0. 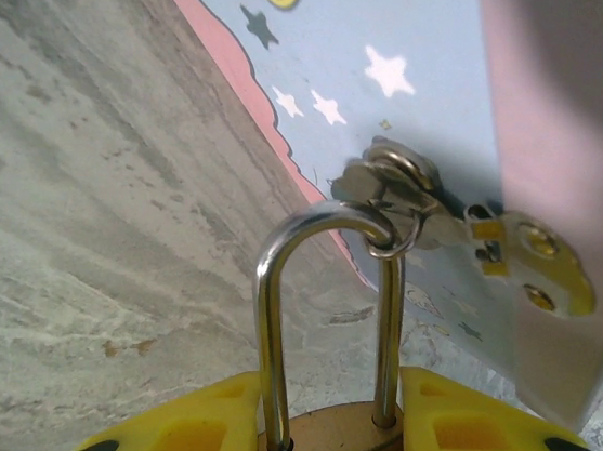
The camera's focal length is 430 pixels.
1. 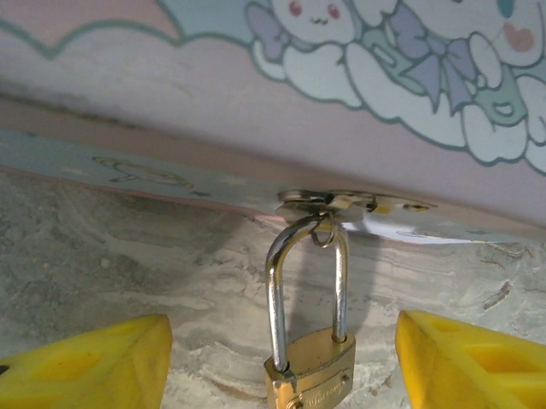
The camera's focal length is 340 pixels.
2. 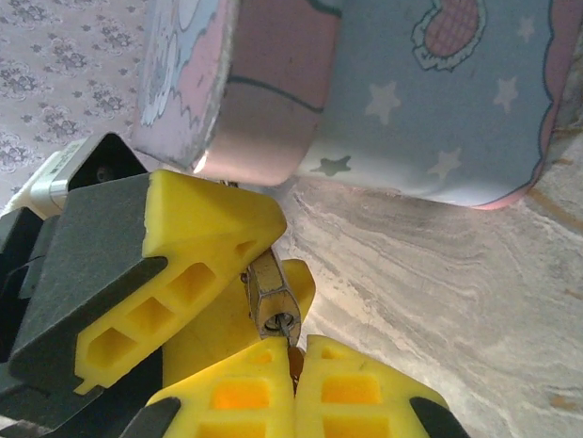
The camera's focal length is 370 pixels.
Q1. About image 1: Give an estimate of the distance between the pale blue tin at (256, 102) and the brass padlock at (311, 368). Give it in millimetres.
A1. Around 83 millimetres.

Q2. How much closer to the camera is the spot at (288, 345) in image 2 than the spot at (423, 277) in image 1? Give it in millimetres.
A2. 61 millimetres.

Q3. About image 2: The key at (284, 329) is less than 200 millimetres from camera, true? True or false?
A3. True.

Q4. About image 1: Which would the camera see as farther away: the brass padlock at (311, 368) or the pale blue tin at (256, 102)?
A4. The brass padlock.

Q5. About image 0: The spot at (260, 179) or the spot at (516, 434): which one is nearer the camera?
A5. The spot at (516, 434).

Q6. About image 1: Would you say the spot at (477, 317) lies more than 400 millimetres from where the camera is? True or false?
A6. False.

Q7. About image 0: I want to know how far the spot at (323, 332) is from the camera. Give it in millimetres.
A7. Around 146 millimetres.

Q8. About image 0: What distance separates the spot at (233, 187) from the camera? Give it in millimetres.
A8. Around 96 millimetres.

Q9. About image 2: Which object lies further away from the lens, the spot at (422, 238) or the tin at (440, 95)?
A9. The spot at (422, 238).

